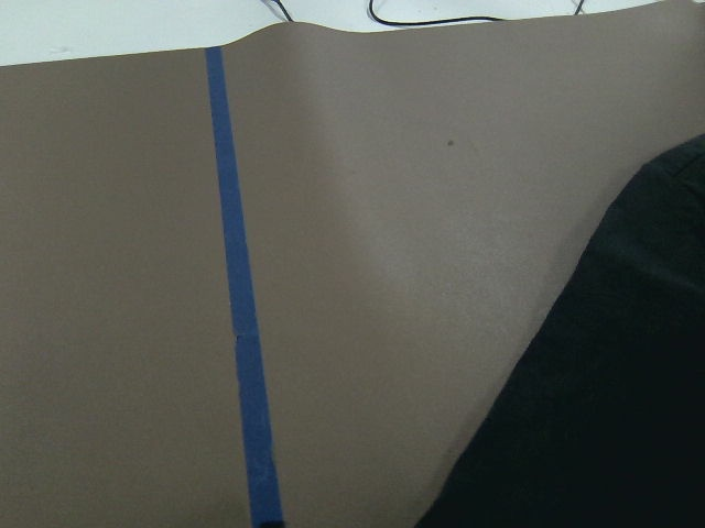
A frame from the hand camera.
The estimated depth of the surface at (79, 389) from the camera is 19.2 cm.
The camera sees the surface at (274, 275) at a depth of 22.6 cm.
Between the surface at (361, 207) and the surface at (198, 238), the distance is 7.8 cm.
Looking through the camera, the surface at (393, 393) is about 19.5 cm away.
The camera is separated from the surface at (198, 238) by 23.6 cm.
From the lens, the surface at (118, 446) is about 18.0 cm away.
